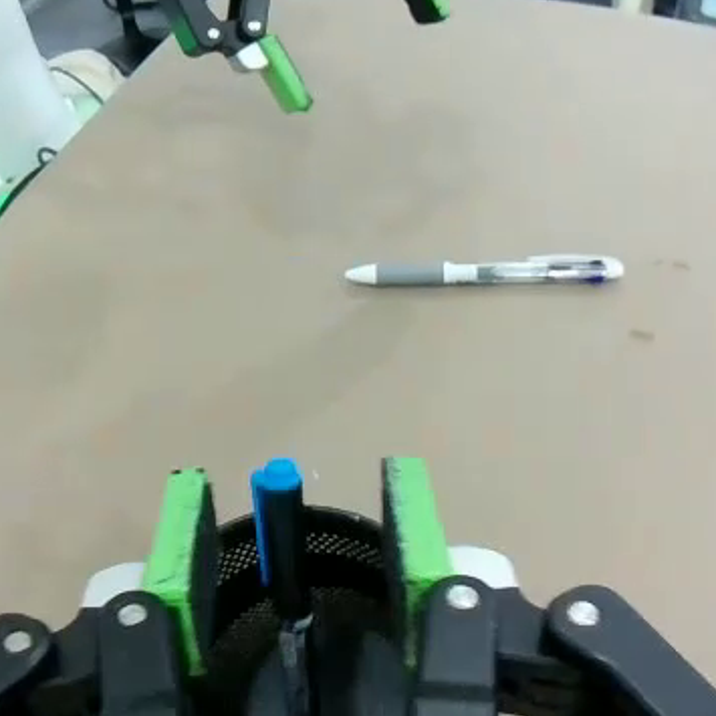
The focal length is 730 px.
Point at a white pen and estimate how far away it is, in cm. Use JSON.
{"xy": [585, 269], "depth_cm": 34.6}
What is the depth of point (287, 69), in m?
0.307
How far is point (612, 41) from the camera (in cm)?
49.9
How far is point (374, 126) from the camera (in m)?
0.462
